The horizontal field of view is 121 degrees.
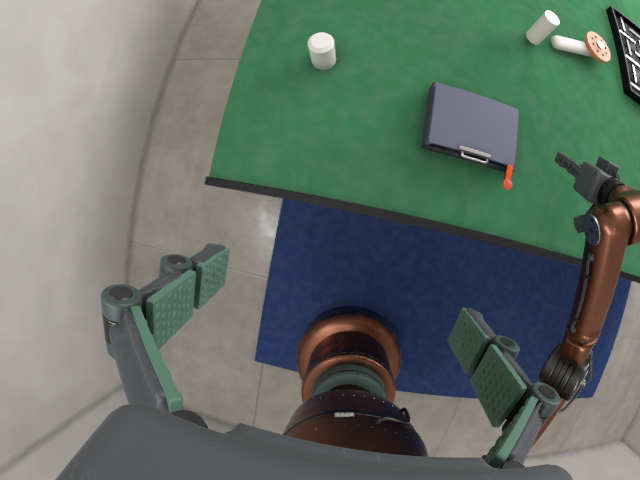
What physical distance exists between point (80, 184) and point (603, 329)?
10.779 feet

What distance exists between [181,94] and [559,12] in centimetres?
197.4

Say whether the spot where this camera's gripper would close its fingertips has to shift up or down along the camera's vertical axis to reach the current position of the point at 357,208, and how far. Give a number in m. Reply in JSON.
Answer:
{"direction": "up", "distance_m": 0.112}

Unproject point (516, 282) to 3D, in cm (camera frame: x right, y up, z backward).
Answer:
(110.0, -23.8, -143.5)

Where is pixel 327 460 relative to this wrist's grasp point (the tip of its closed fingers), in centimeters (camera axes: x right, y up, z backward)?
(-1.3, -0.3, 12.6)

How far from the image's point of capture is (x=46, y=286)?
1006 millimetres

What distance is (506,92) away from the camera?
697 mm

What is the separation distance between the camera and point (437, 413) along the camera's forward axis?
5.001ft

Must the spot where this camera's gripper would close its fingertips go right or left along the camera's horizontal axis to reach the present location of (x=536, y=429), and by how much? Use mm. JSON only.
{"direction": "right", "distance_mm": 66}

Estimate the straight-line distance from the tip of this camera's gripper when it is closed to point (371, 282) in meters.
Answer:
1.380

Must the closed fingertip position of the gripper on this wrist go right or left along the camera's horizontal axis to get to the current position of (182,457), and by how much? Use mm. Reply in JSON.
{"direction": "left", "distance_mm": 33}

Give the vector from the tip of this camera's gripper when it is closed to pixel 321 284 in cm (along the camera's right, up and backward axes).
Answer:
(-0.6, -19.5, -136.9)

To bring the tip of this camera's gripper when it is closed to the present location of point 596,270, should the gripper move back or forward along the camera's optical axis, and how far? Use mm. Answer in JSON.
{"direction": "forward", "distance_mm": 152}

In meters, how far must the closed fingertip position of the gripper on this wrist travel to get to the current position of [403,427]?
0.633

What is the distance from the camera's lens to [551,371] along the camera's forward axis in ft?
1.449

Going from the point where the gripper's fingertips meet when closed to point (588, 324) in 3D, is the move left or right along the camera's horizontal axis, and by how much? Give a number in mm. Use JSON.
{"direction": "right", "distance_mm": 452}

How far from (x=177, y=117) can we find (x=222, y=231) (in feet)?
2.504

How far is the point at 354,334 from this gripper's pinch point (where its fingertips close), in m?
1.191

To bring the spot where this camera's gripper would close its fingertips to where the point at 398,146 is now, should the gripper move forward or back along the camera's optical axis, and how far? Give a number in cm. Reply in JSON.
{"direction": "forward", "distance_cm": 57.2}

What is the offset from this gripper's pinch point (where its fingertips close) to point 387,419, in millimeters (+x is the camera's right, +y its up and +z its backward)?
(139, -373, -423)
